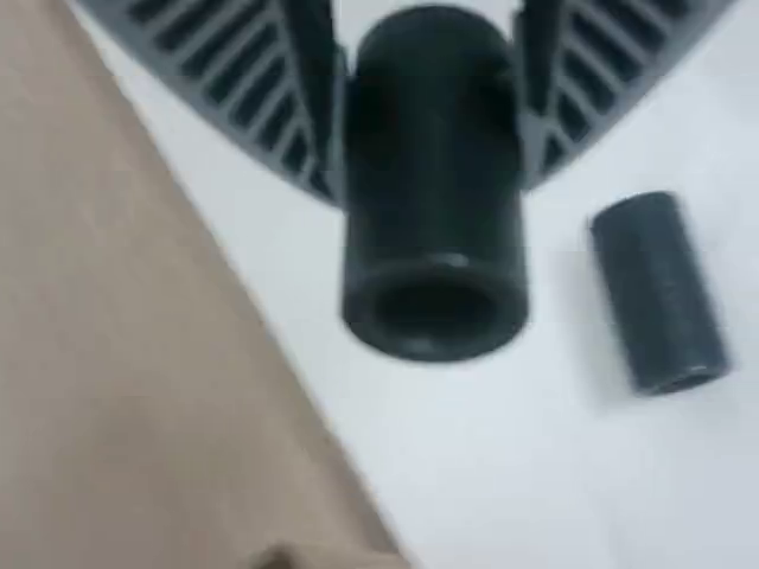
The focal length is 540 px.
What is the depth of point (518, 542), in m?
0.266
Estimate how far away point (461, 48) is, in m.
0.119
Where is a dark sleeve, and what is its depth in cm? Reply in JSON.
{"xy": [433, 250], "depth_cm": 10.0}
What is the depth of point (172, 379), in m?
0.223
